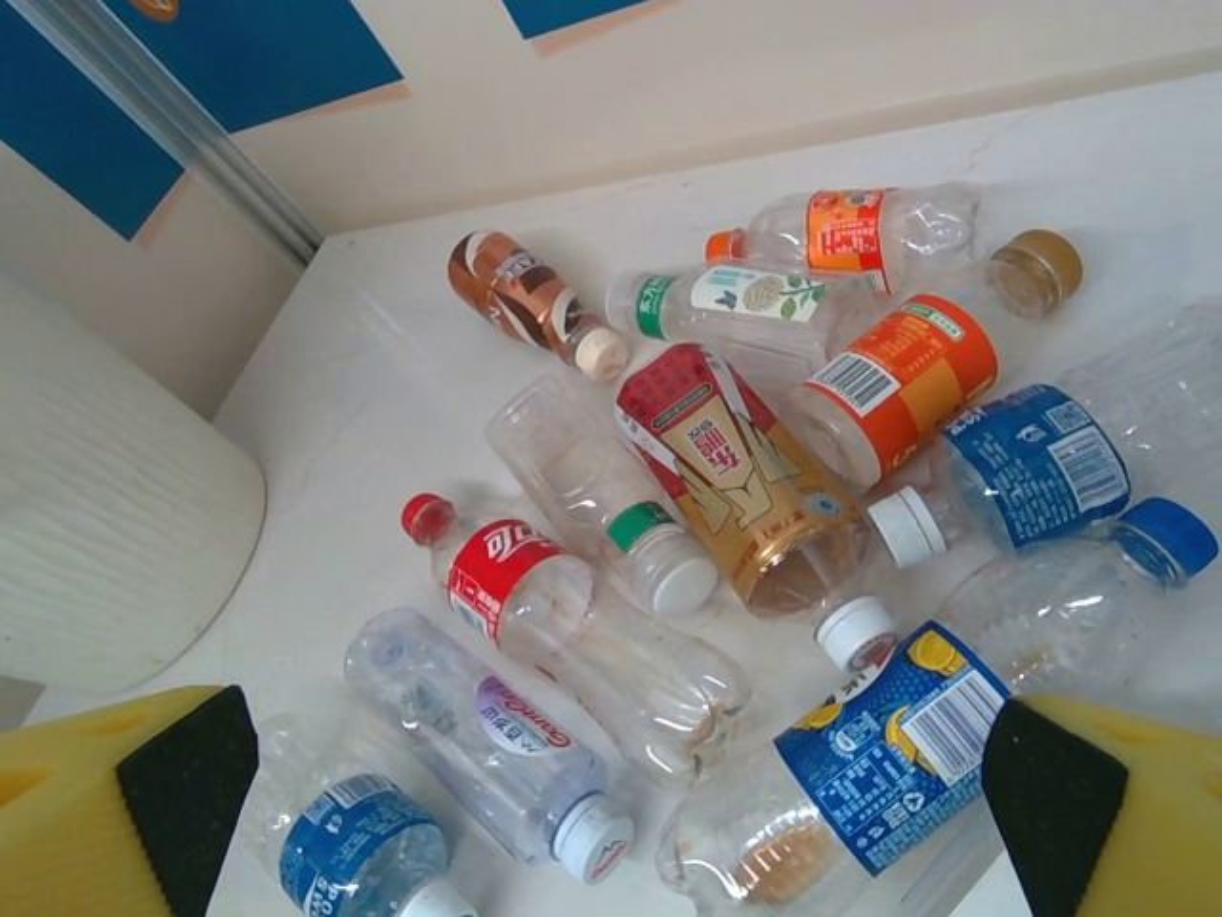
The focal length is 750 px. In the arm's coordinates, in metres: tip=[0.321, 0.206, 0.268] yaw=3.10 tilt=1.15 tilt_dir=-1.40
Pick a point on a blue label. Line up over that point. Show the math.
Blue label: at (888, 753)
Spot straight below the gripper: (899, 912)
Gap right in the picture ≈ 0.013 m
Gap up in the picture ≈ 0.042 m
Picture right, in the arm's axes = (cos(yaw), sin(yaw)) = (cos(3.10), sin(3.10)) = (-0.999, 0.042)
Picture up, in the arm's axes = (-sin(yaw), cos(yaw)) = (-0.042, -0.999)
Move = gap right × picture right + gap up × picture up = 0.013 × (-0.999, 0.042) + 0.042 × (-0.042, -0.999) = (-0.015, -0.041) m
Goal = tip + move = (0.321, 0.206) + (-0.015, -0.041) = (0.306, 0.165) m
Length of the move = √((-0.015)² + (-0.041)²) = 0.044 m
Lined up to begin with (within 0.02 m)? 0.044 ≥ 0.02, so no
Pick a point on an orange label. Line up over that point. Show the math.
Orange label: at (923, 363)
Spot straight below the gripper: (899, 912)
Gap right in the picture ≈ 0.062 m
Gap up in the picture ≈ 0.205 m
Picture right, in the arm's axes = (cos(yaw), sin(yaw)) = (cos(3.10), sin(3.10)) = (-0.999, 0.042)
Picture up, in the arm's axes = (-sin(yaw), cos(yaw)) = (-0.042, -0.999)
Move = gap right × picture right + gap up × picture up = 0.062 × (-0.999, 0.042) + 0.205 × (-0.042, -0.999) = (-0.071, -0.202) m
Goal = tip + move = (0.321, 0.206) + (-0.071, -0.202) = (0.250, 0.004) m
Length of the move = √((-0.071)² + (-0.202)²) = 0.214 m
Lined up to begin with (within 0.02 m)? 0.214 ≥ 0.02, so no
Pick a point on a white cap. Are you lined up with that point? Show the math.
White cap: at (592, 841)
Spot straight below the gripper: (899, 912)
Gap right in the picture ≈ -0.110 m
Gap up in the picture ≈ 0.025 m
Picture right, in the arm's axes = (cos(yaw), sin(yaw)) = (cos(3.10), sin(3.10)) = (-0.999, 0.042)
Picture up, in the arm's axes = (-sin(yaw), cos(yaw)) = (-0.042, -0.999)
Move = gap right × picture right + gap up × picture up = -0.110 × (-0.999, 0.042) + 0.025 × (-0.042, -0.999) = (0.109, -0.030) m
Goal = tip + move = (0.321, 0.206) + (0.109, -0.030) = (0.430, 0.176) m
Length of the move = √(0.109² + (-0.030)²) = 0.113 m
Lined up (within 0.02 m)? 0.113 ≥ 0.02, so no
